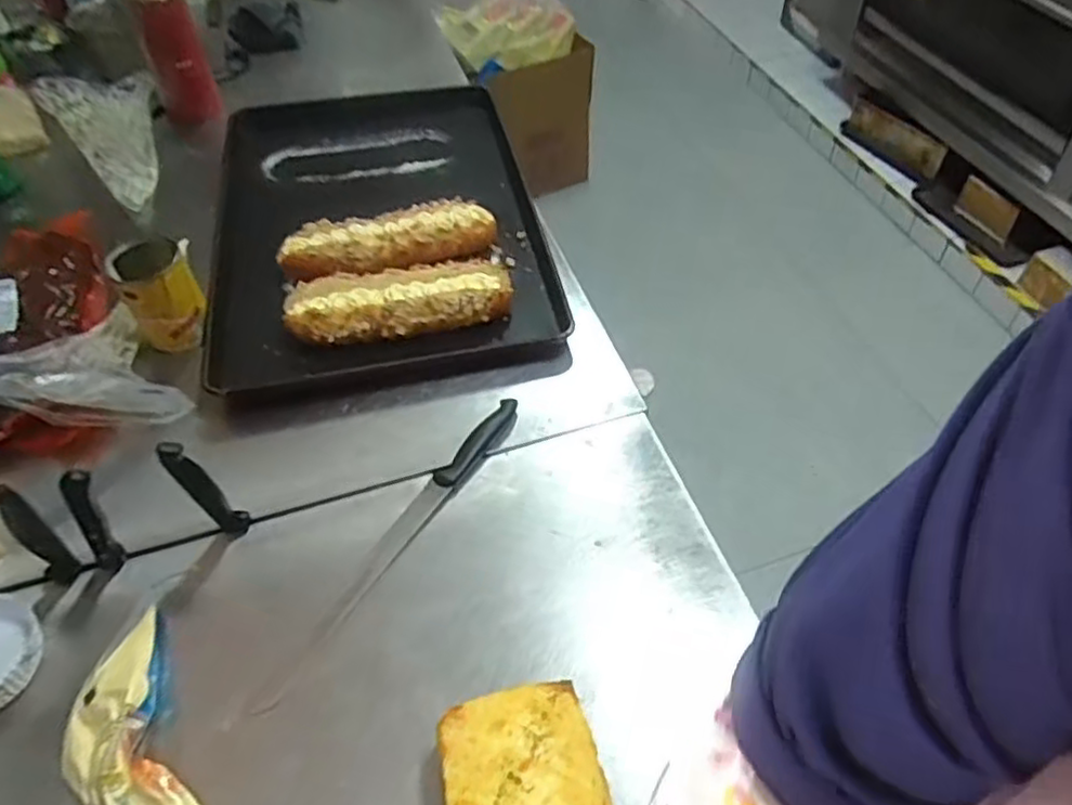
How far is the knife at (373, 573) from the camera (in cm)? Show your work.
Edges: (516, 400), (250, 712)
Actual span across the line of sight ≈ 41.7 cm
Apparent span = √((516 − 250)² + (712 − 400)²) = 410 px
Focal length ≈ 730 px
Depth = focal length × actual span ÷ apparent span = 730 × 41.7 ÷ 410 = 74.2 cm
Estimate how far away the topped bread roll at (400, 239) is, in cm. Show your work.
Edges: (275, 257), (496, 221)
Actual span across the line of sight ≈ 30.3 cm
Apparent span = √((496 − 275)² + (257 − 221)²) = 224 px
Depth = focal length × actual span ÷ apparent span = 730 × 30.3 ÷ 224 = 98.7 cm
